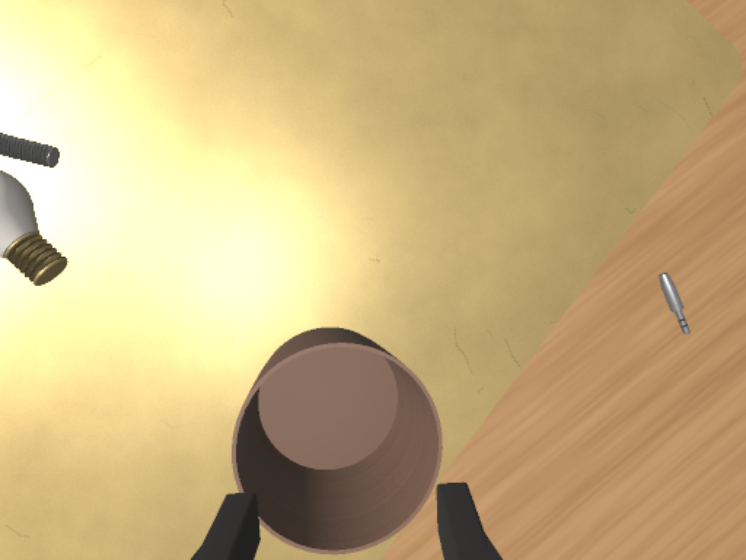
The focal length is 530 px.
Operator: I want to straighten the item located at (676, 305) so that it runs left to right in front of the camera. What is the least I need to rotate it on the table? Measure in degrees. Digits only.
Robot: 66
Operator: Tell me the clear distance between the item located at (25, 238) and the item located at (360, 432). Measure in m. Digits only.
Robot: 0.096
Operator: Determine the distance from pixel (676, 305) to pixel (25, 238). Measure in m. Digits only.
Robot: 0.312
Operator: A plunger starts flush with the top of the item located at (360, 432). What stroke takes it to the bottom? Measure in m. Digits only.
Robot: 0.076
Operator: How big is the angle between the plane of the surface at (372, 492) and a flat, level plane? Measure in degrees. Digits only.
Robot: 89
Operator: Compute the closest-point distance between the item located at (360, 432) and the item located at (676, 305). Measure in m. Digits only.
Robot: 0.149
